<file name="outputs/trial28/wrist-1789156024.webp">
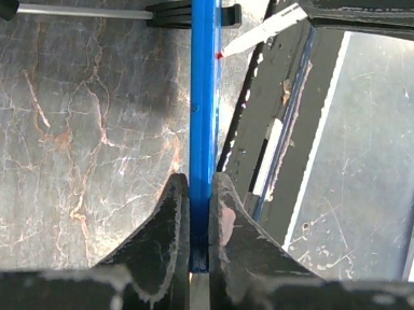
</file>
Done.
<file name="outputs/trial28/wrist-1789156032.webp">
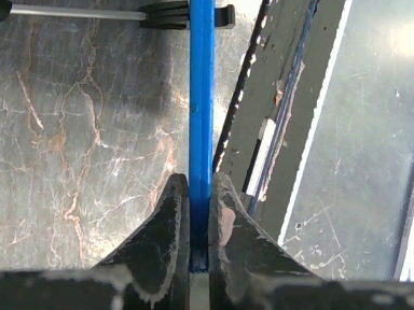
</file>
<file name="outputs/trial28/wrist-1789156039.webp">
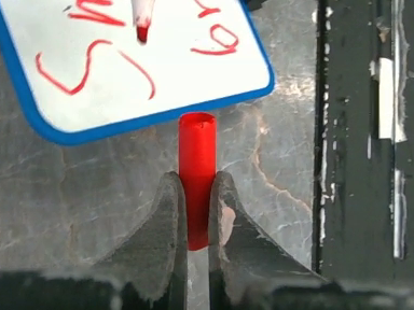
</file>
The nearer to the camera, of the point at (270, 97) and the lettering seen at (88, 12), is the lettering seen at (88, 12).
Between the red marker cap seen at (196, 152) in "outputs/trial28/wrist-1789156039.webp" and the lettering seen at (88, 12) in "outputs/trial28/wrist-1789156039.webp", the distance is 6.0 inches.
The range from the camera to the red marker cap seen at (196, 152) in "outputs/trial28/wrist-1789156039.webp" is 5.2 inches.
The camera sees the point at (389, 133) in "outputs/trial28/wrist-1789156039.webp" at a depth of 15.4 inches.
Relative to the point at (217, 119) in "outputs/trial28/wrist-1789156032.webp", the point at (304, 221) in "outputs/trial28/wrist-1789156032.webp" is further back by 4.8 inches.
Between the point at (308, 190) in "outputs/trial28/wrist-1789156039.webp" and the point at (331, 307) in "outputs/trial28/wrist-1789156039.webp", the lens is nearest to the point at (331, 307) in "outputs/trial28/wrist-1789156039.webp".
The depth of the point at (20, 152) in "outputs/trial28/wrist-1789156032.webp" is 9.9 inches.
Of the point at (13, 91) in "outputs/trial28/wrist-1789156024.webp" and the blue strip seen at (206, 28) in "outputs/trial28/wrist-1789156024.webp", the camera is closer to the blue strip seen at (206, 28) in "outputs/trial28/wrist-1789156024.webp".
